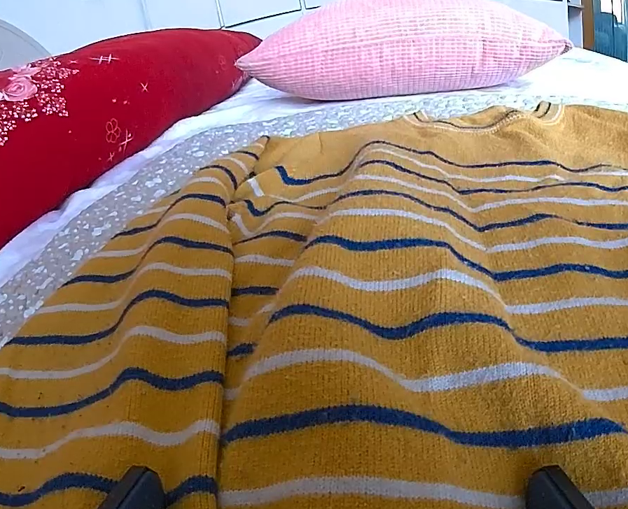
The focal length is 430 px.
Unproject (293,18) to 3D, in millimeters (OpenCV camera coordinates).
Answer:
(-113, -1139, 1848)

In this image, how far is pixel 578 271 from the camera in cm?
14.8

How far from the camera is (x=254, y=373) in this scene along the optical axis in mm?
125

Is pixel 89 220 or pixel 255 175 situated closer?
pixel 255 175

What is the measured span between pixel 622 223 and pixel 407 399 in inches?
5.94

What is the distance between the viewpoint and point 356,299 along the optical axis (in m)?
0.14

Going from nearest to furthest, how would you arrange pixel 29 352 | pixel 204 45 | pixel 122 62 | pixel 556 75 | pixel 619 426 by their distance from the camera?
1. pixel 619 426
2. pixel 29 352
3. pixel 122 62
4. pixel 556 75
5. pixel 204 45

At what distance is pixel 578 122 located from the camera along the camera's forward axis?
0.29m

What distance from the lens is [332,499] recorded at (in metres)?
0.08

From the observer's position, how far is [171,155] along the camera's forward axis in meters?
0.48

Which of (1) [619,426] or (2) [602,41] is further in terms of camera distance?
(2) [602,41]

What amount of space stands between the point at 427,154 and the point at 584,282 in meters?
0.15

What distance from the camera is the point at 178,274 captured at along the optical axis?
178 millimetres

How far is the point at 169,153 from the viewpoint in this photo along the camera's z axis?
0.50m

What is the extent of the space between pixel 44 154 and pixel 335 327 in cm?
42.9

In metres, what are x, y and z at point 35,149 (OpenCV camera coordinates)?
(-0.298, -0.128, 0.390)

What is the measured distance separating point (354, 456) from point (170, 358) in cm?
7.5

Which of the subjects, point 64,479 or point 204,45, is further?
point 204,45

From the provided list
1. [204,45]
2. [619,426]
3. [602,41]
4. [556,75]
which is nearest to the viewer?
[619,426]

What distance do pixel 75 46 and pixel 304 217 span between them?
6.140ft

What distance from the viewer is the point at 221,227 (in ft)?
0.72

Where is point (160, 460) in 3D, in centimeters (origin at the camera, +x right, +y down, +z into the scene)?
(-4.4, 5.5, 10.5)

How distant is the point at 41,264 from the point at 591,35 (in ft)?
9.66
